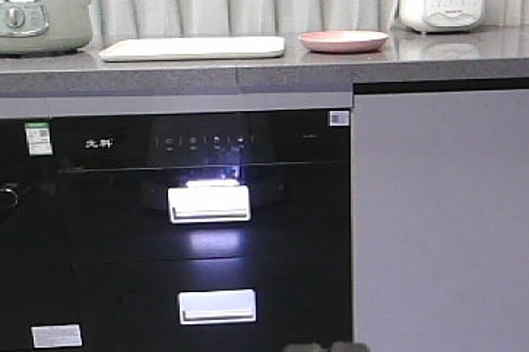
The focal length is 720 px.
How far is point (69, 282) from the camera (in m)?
1.526
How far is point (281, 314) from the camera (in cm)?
158.8
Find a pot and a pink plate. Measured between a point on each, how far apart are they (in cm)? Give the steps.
Pot: pixel (13, 19), depth ≈ 148.2 cm
Pink plate: pixel (329, 41), depth ≈ 149.9 cm
Gap across the image ≈ 64.2 cm
Depth gap = 149.9 − 148.2 = 1.7 cm
Distance = √(gap across the image² + depth gap²) = √(64.2² + 1.7²) = 64.2 cm
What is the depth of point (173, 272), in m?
1.535
